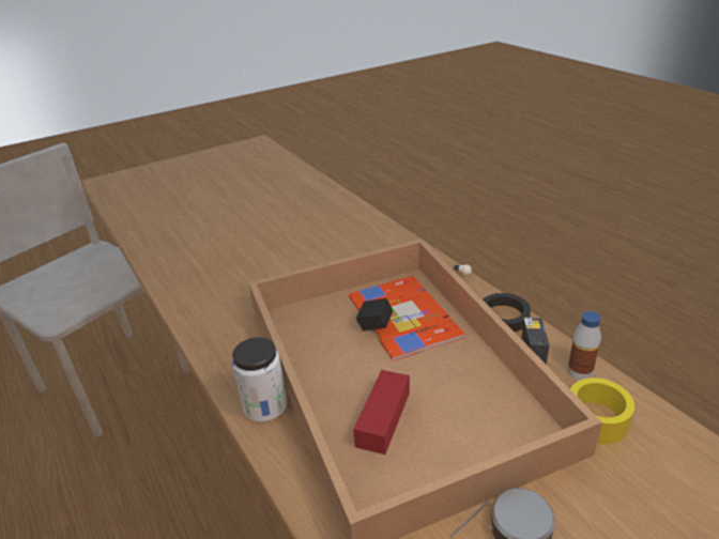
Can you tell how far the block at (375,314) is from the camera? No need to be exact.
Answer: About 1129 millimeters
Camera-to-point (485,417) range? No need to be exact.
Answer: About 969 millimeters
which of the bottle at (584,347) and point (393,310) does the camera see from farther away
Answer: Point (393,310)
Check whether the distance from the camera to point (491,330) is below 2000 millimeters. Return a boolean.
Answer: True
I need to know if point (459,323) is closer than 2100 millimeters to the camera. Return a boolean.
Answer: True
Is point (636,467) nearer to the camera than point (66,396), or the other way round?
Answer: Point (636,467)
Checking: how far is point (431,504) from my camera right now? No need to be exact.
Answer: About 792 millimeters
